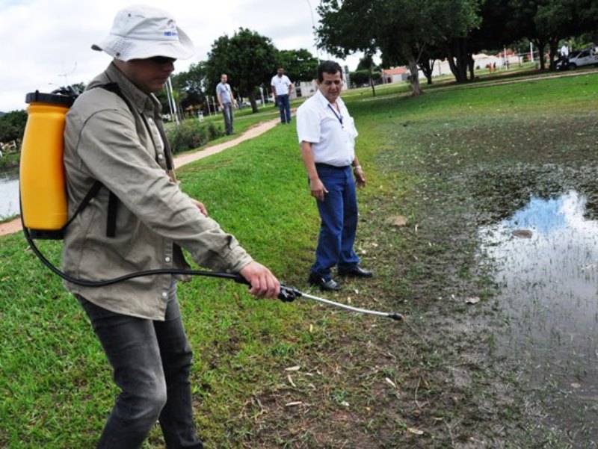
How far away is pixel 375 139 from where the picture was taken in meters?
16.5

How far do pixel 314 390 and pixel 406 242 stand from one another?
3.29 meters

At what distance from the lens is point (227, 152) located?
40.4ft

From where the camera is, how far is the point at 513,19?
40875 millimetres

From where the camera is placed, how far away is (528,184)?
8430 mm

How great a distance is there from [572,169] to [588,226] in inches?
127

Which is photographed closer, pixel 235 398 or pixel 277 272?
pixel 235 398

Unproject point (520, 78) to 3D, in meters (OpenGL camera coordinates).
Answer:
(14.88, 9.84, -35.06)

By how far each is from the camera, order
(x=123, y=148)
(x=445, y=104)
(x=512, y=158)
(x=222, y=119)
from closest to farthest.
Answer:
(x=123, y=148)
(x=512, y=158)
(x=445, y=104)
(x=222, y=119)

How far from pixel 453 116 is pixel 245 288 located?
54.4 ft

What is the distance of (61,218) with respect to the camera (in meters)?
2.03

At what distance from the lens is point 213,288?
16.3ft

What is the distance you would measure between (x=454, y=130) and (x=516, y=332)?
12.9 metres

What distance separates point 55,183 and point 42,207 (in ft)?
0.35

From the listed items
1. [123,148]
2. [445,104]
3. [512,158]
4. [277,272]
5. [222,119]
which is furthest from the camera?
[222,119]

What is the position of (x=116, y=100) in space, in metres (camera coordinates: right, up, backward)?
(-0.73, 0.49, -2.08)

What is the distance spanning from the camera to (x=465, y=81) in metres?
42.0

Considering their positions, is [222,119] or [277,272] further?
[222,119]

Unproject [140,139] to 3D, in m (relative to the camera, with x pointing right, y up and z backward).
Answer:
(-0.67, 0.36, -2.21)

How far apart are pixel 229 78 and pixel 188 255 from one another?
3629cm

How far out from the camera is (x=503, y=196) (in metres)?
8.03

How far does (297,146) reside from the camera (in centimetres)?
1304

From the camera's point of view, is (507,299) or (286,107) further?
(286,107)
